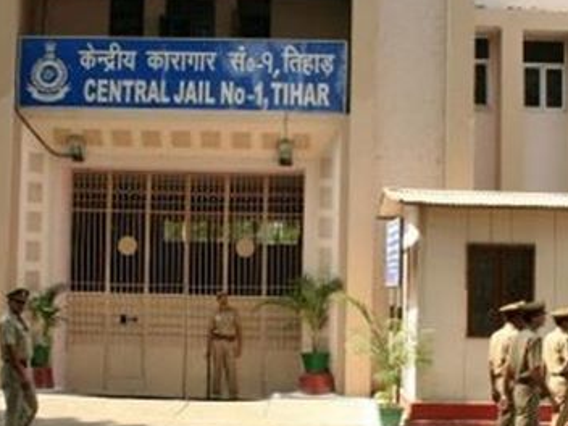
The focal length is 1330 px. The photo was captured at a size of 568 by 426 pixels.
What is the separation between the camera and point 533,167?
2215 cm

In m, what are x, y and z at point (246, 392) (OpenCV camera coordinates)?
(-0.57, 2.72, 20.11)

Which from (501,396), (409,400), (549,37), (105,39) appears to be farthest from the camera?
(549,37)

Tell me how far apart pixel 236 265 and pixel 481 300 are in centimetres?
544

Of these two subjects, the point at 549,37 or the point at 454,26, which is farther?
the point at 549,37

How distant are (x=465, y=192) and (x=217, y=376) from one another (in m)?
5.15

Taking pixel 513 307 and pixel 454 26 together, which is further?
pixel 454 26

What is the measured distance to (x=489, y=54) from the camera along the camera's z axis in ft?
72.4

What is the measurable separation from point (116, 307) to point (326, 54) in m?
5.04

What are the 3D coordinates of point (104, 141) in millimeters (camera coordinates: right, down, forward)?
(-2680, -1069, 19656)

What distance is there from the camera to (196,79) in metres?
18.7

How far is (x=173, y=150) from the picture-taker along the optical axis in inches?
784

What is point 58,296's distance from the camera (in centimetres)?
1961

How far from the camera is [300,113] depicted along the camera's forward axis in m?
18.8

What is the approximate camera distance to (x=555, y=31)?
2184 cm

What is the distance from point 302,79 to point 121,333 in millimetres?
4824

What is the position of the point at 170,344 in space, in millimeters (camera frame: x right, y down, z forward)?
(-1732, 2002, 20190)

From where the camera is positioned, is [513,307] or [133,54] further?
[133,54]

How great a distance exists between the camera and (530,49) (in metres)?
22.4

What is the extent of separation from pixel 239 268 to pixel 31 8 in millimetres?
5158

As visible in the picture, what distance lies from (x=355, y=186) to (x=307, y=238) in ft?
5.03

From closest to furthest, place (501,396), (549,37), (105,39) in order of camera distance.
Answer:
(501,396) < (105,39) < (549,37)

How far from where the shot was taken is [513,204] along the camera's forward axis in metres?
15.4
